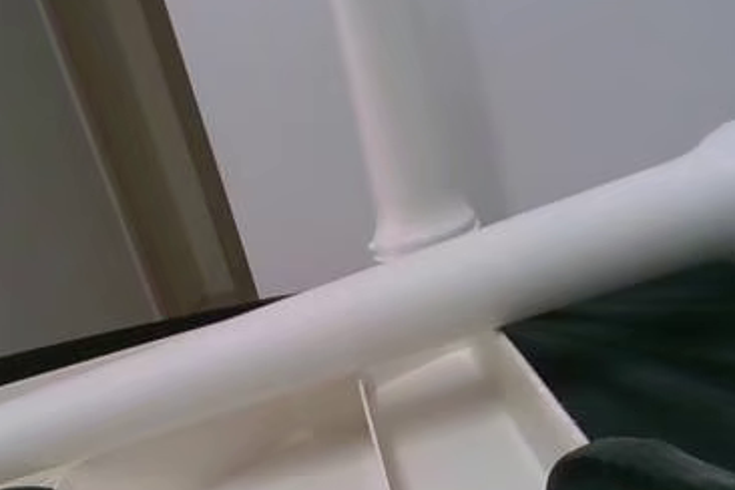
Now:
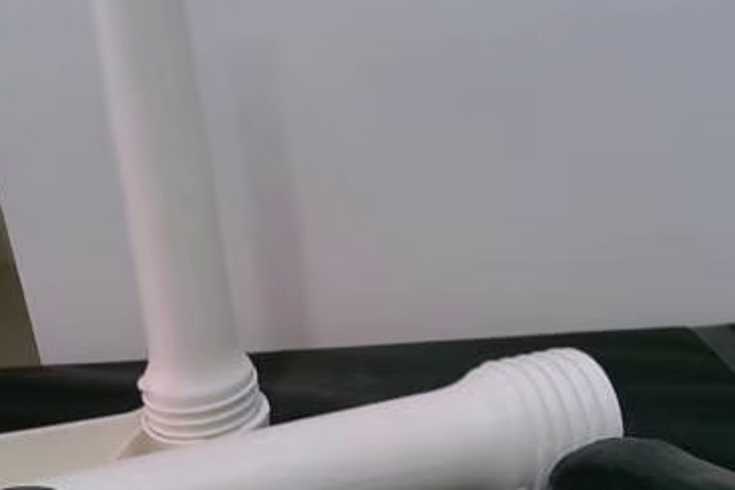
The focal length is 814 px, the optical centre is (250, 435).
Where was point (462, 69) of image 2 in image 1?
out of view
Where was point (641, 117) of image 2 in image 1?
out of view
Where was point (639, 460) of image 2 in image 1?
on the gripper
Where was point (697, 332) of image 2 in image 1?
out of view
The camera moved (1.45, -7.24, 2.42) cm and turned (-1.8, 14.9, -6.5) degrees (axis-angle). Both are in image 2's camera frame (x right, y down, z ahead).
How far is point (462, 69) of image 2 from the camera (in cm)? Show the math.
In image 1: out of view, so can't triangulate
Estimated depth ≈ 45.0 cm
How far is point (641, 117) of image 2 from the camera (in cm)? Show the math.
In image 1: out of view, so can't triangulate
Estimated depth ≈ 45.5 cm
